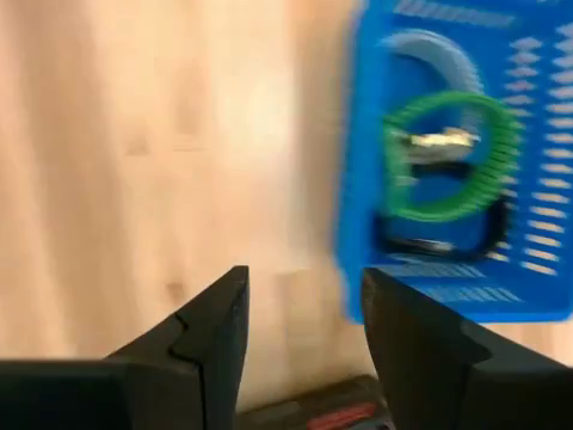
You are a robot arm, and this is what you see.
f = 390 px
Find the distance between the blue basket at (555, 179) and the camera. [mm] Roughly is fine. 187
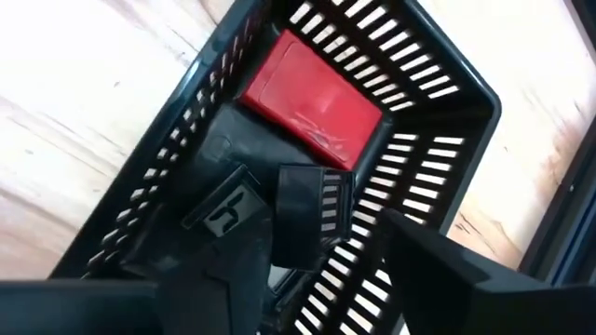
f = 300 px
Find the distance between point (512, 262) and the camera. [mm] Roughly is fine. 228
